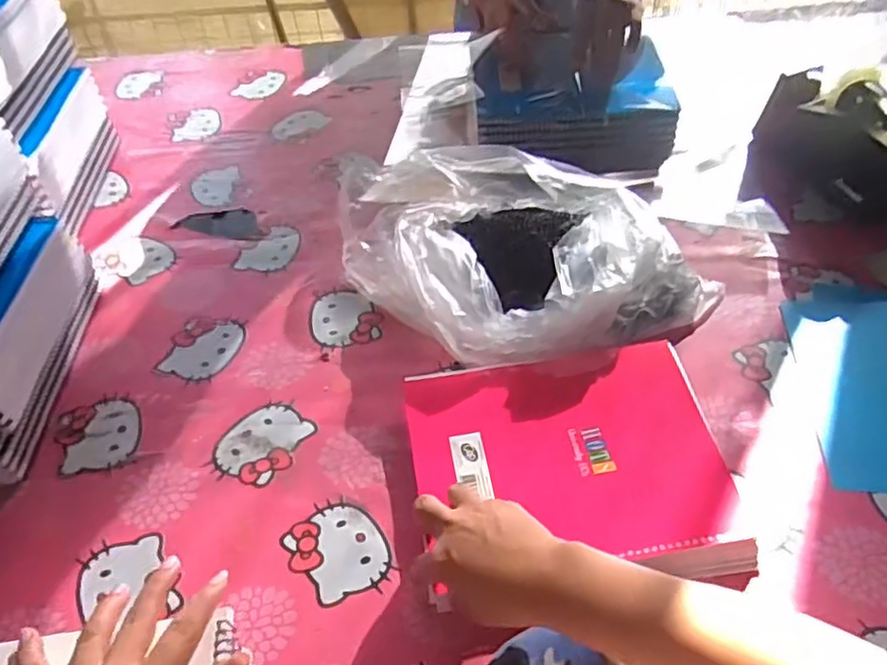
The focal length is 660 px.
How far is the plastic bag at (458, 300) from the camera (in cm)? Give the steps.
Edges: (343, 269), (674, 238)
True span ≈ 34.1 cm
Span in the image = √((674 − 343)² + (269 − 238)²) = 332 px
Distance from the camera = focal length × true span ÷ span in the image = 660 × 34.1 ÷ 332 = 67.8 cm
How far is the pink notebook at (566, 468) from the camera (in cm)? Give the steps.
Edges: (411, 463), (726, 463)
True span ≈ 26.5 cm
Span in the image = 726 − 411 = 315 px
Distance from the camera = focal length × true span ÷ span in the image = 660 × 26.5 ÷ 315 = 55.5 cm
